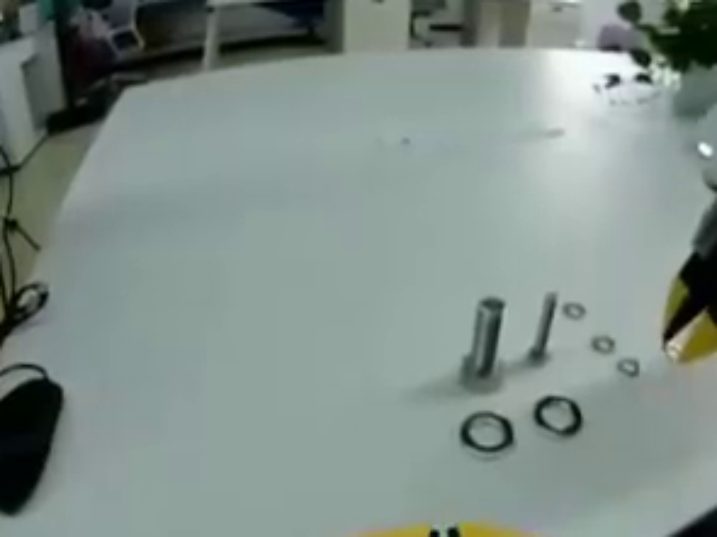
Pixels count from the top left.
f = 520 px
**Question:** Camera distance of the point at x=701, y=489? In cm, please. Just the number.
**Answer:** 26.0

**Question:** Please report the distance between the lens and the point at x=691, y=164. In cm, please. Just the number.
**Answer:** 66.9

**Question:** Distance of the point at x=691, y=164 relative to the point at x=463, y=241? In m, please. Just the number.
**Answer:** 0.464

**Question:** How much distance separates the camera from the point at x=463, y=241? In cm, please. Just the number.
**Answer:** 50.2

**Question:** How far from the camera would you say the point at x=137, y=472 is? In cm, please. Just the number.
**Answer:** 30.6

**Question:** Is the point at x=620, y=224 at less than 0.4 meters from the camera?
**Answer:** No.

